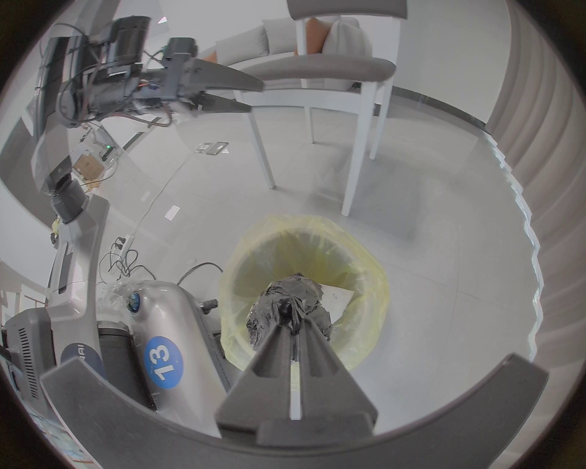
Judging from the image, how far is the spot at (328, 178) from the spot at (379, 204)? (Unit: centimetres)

It's about 23.5 centimetres.

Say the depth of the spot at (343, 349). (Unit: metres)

Maybe 0.182 metres.

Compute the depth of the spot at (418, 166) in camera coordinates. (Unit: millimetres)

It's roughly 619 millimetres from the lens.

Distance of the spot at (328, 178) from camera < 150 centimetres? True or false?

True.

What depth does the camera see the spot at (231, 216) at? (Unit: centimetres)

About 63.1 centimetres from the camera.

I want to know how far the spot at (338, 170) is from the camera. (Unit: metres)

0.665 metres, roughly.

